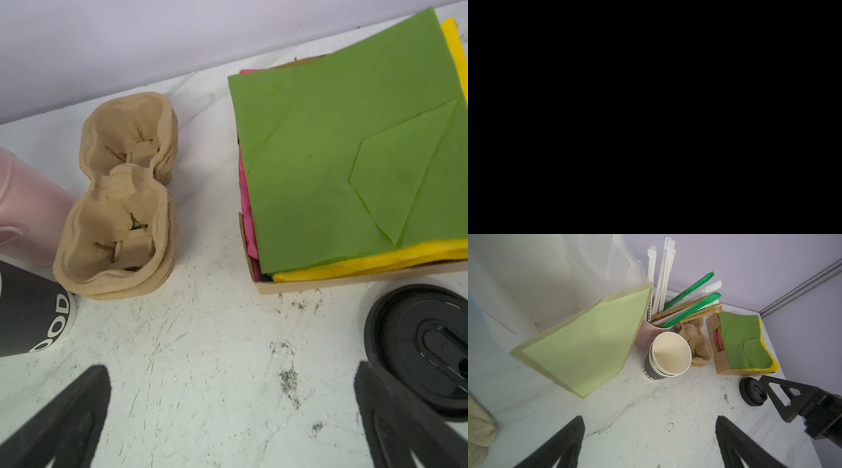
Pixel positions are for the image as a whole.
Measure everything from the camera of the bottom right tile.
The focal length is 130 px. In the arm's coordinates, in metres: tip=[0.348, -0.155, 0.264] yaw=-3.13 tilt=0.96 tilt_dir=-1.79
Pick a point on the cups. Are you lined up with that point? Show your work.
Cups: pixel (668, 355)
Spot straight below the gripper: (617, 421)
Error right in the image ≈ 0.113 m
Error up in the image ≈ 0.145 m
Image right, in the arm's axes = (cos(yaw), sin(yaw)) = (cos(-3.13), sin(-3.13)) = (-1.000, -0.012)
Image up, in the arm's axes = (-sin(yaw), cos(yaw)) = (0.012, -1.000)
Move = error right × image right + error up × image up = 0.113 × (-1.000, -0.012) + 0.145 × (0.012, -1.000) = (-0.111, -0.146) m
New position = tip + move = (0.348, -0.155) + (-0.111, -0.146) = (0.237, -0.301) m
Distance to move = √((-0.111)² + (-0.146)²) = 0.183 m
Lined up (within 0.02 m)? 0.183 ≥ 0.02, so no
